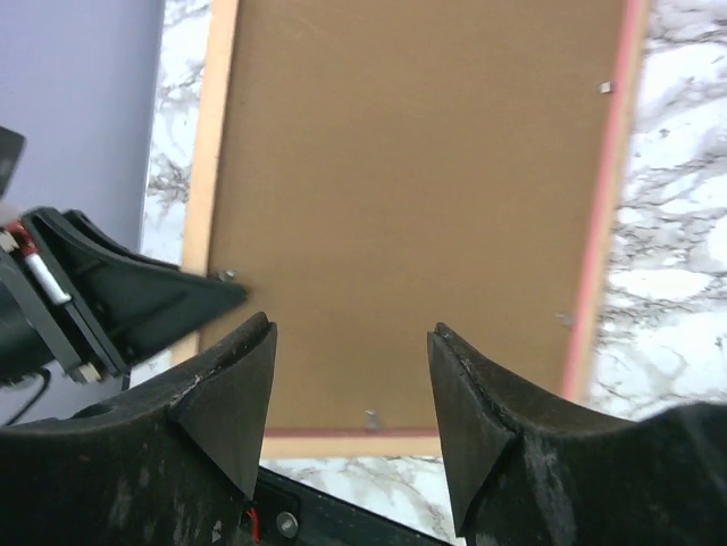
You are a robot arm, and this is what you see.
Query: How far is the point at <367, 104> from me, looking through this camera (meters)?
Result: Close to 0.286 m.
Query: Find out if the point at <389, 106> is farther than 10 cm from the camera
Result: yes
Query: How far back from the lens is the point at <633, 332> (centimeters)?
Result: 38.2 cm from the camera.
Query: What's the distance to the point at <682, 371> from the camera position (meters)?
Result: Its depth is about 0.366 m.
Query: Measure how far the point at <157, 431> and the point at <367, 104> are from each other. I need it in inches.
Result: About 10.2 in, straight-line.
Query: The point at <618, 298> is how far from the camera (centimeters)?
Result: Looks like 38.8 cm.
